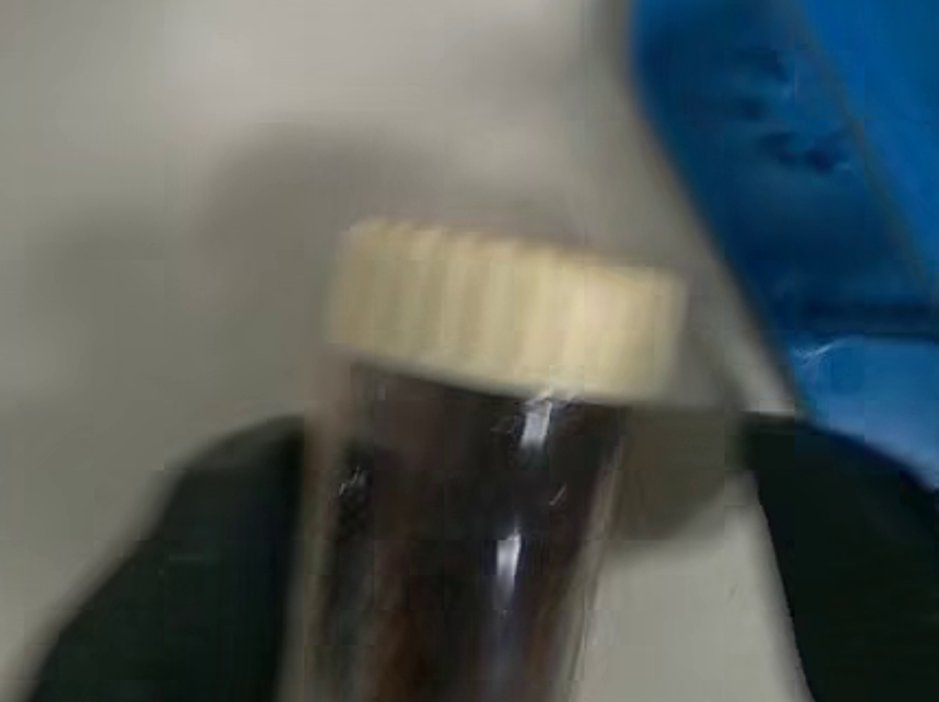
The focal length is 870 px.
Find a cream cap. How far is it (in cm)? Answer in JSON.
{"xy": [491, 311], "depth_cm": 8.1}
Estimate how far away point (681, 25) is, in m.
0.093
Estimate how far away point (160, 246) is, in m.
0.101
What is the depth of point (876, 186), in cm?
7.8
